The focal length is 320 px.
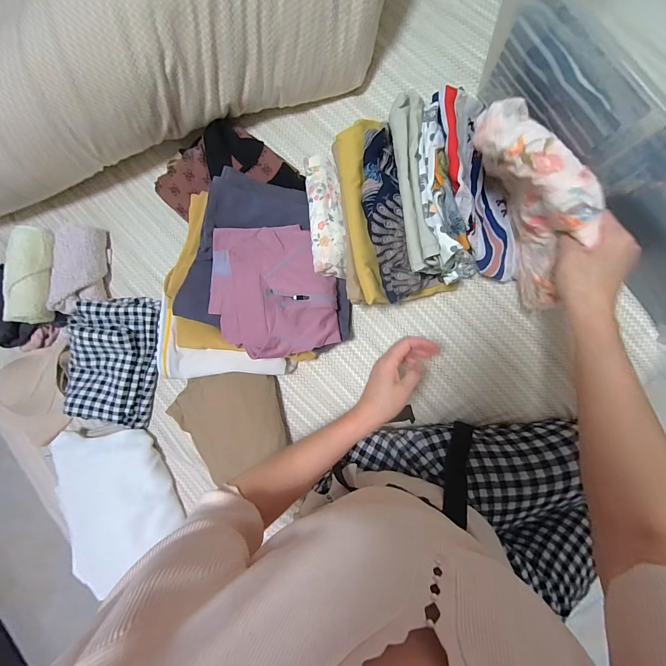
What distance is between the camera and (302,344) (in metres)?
0.50

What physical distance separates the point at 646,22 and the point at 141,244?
0.97 meters

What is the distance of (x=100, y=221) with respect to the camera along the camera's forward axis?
0.66m

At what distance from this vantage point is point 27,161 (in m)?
0.54

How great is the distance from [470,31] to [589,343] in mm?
550

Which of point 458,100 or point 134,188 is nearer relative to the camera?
point 458,100

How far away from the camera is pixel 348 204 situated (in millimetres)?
462

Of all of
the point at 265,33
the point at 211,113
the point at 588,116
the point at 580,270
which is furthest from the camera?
the point at 211,113

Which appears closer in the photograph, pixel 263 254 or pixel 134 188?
pixel 263 254

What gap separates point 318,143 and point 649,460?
63.5cm

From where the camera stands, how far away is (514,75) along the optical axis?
17.18 inches

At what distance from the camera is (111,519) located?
56.8cm

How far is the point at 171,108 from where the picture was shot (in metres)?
0.51

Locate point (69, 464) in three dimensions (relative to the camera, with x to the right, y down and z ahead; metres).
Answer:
(-0.476, 0.238, 0.582)

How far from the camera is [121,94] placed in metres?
0.47

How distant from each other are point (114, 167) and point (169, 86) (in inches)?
10.29

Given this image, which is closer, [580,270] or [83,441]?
[580,270]

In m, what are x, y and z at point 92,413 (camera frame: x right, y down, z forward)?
(-0.431, 0.144, 0.577)

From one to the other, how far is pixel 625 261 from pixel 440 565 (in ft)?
1.16

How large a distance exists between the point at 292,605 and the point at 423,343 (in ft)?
1.01

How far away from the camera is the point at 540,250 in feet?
1.40

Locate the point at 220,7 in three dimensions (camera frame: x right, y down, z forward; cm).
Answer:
(-14.7, -42.6, 42.2)

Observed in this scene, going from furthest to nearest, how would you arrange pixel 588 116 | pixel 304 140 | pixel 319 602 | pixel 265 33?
pixel 304 140 → pixel 265 33 → pixel 588 116 → pixel 319 602
